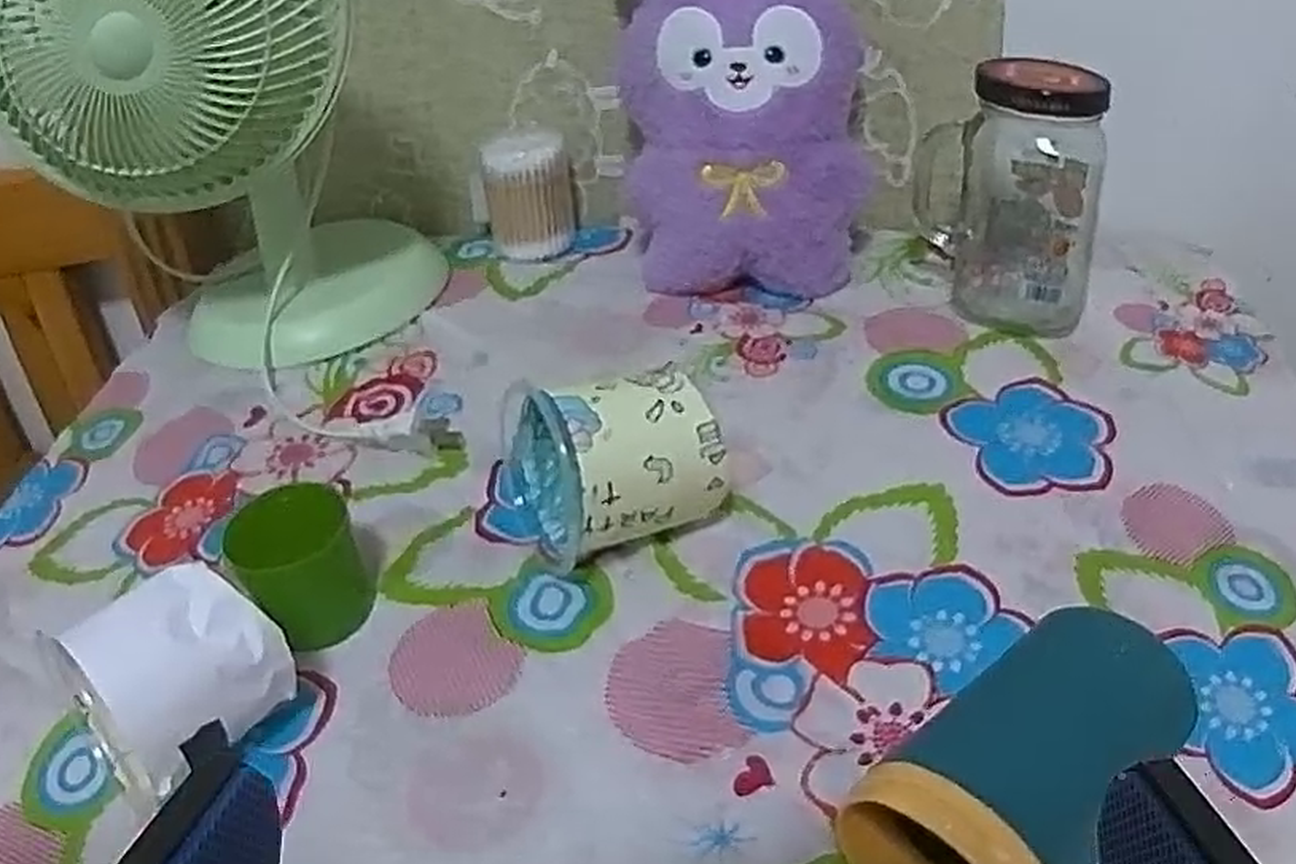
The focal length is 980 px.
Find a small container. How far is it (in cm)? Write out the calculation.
Position in the image: (524, 171)
Edge pixels: (476, 200), (573, 190)
Span in the image = √((573 − 476)² + (200 − 190)²) = 98 px
Real span ≈ 6.2 cm
Depth = focal length × real span / span in the image = 980 × 6.2 / 98 = 62.0 cm
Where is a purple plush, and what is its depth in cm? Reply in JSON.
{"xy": [737, 62], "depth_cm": 50.1}
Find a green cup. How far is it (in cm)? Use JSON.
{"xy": [285, 551], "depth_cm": 36.5}
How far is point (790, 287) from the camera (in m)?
0.552
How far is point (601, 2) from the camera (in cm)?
55.9
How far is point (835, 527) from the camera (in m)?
0.404
